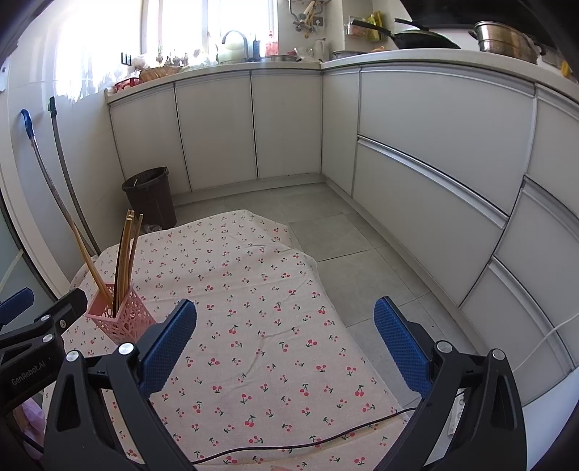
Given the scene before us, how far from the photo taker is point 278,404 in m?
0.237

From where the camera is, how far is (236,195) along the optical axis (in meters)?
1.324

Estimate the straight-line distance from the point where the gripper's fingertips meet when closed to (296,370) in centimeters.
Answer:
21.3

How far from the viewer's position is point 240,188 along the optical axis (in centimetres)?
130.3

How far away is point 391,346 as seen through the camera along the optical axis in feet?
0.288

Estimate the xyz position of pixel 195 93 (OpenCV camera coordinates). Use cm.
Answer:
(-46.3, -75.1, 89.8)

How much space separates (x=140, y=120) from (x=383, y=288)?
1.388m

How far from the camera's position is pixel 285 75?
962mm

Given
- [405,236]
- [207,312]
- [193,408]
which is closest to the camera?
[193,408]

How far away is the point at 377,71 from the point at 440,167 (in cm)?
44.7

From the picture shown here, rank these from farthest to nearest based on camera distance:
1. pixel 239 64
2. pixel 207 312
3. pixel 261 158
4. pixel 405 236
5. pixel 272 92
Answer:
pixel 261 158
pixel 272 92
pixel 239 64
pixel 405 236
pixel 207 312

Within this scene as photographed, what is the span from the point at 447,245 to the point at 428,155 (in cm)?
28.0

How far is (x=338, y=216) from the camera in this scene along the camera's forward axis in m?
1.103

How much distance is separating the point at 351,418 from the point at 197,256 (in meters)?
0.434

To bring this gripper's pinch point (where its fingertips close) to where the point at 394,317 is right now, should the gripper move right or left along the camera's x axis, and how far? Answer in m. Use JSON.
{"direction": "right", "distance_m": 0.049}

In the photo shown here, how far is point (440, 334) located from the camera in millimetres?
538

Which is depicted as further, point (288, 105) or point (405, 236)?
point (288, 105)

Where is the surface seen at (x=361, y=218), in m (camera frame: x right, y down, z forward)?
(0.386, -0.107, 1.088)

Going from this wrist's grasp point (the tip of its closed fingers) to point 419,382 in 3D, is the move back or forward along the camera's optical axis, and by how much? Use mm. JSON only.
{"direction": "back", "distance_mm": 72}

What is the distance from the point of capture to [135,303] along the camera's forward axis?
28.6 cm

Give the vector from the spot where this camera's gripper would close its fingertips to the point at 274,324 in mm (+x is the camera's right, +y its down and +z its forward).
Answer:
(-18, 101, 217)

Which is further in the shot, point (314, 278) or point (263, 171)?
point (263, 171)

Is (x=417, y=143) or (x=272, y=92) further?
(x=272, y=92)

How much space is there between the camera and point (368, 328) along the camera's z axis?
598mm

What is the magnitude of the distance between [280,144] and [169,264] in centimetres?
98.7

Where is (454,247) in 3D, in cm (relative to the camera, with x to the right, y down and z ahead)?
(49.3, 2.3, 51.5)

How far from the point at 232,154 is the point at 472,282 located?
123.6cm
